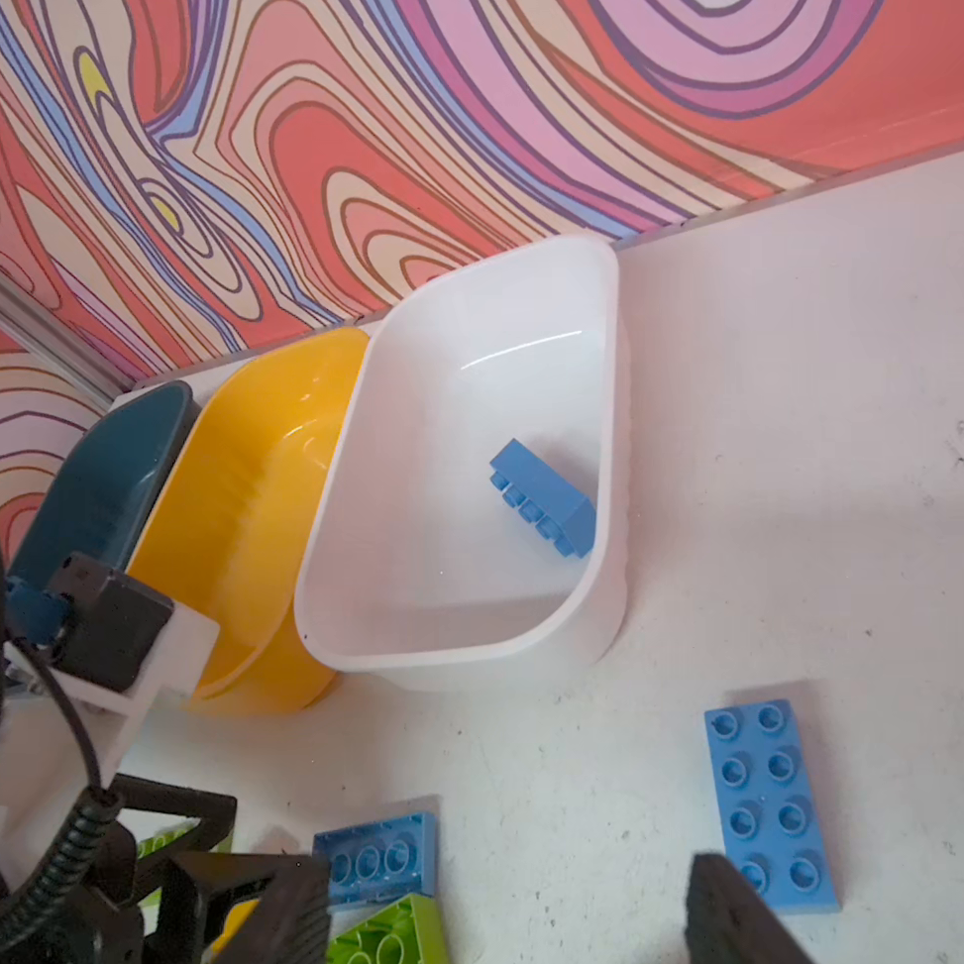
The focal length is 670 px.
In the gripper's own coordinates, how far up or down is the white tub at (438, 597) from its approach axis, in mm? The up/down offset of the white tub at (438, 597) from the tool axis, in gripper coordinates, is 122 mm down.
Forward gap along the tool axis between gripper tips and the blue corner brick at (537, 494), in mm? Close to 240 mm.
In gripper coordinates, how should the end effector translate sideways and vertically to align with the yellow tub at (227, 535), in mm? It's 193 mm left and 150 mm down in the gripper's frame.
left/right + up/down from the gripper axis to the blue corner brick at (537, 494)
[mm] Shift 24 mm right and 57 mm down.
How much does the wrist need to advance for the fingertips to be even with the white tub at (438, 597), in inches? Estimated 9.9 in.
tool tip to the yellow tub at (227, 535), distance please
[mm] 446 mm.
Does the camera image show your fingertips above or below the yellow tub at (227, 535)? In the camera image, the fingertips are below the yellow tub at (227, 535).
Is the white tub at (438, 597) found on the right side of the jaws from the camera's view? no
